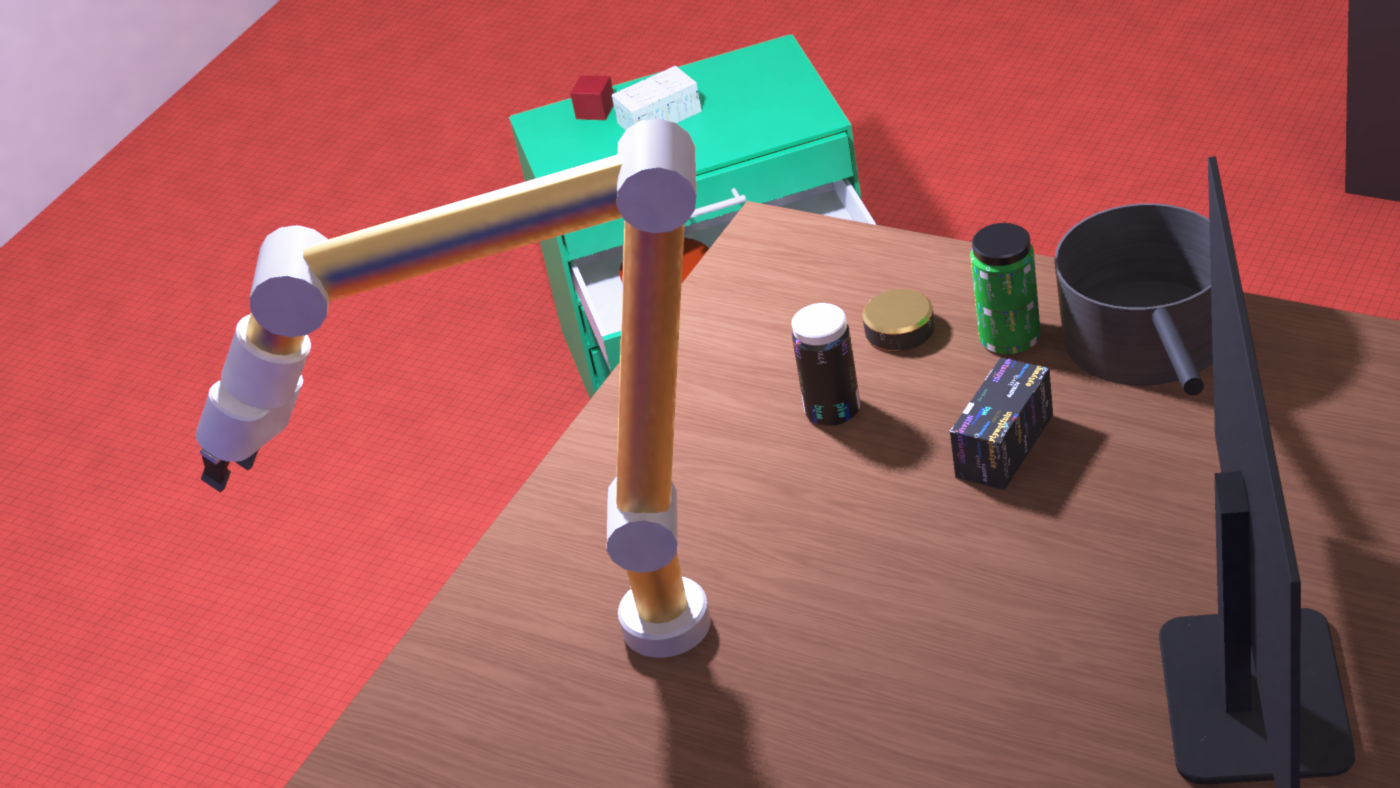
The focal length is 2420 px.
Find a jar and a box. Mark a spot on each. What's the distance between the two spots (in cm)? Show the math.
Jar: pixel (1005, 288), depth ≈ 279.9 cm
Box: pixel (1001, 423), depth ≈ 267.1 cm
Offset across the image ≈ 15.6 cm
Depth offset = 279.9 - 267.1 = 12.8 cm
Straight-line distance = √(offset across the image² + depth offset²) = √(15.6² + 12.8²) = 20.2 cm
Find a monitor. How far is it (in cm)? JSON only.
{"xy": [1250, 591], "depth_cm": 229.1}
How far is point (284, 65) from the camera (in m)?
5.343
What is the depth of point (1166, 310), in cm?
270.7
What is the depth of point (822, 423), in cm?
281.4
